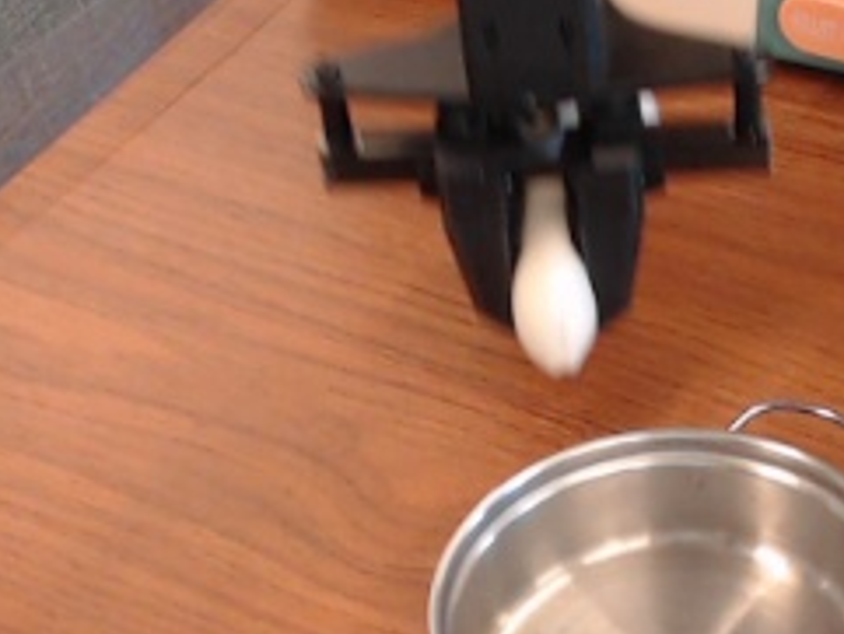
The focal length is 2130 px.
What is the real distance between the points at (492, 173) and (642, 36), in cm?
4.5
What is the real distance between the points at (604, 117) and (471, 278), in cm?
5.0
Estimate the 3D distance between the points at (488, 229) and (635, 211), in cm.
3.4
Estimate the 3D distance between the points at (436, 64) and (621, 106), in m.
0.04
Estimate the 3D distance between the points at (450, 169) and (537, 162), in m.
0.02
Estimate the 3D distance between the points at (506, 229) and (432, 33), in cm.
4.7
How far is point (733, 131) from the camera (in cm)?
47.6
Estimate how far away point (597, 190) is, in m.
0.47
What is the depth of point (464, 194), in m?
0.47
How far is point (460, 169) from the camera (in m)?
0.47
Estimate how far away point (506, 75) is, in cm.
45.4
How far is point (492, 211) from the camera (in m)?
0.48
